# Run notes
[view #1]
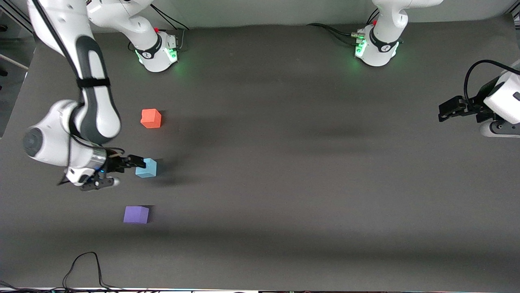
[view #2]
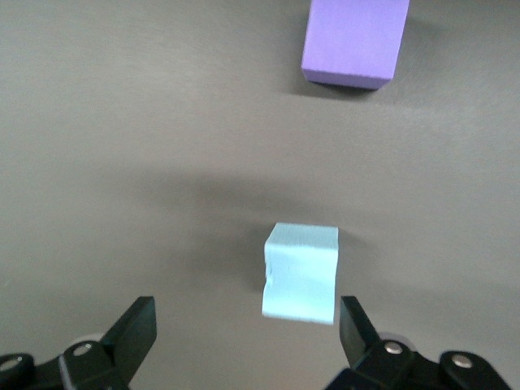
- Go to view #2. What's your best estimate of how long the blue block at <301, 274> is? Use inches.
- 3.3 inches
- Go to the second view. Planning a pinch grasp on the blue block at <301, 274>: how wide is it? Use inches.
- 2.1 inches
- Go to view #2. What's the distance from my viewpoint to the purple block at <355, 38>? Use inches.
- 8.1 inches
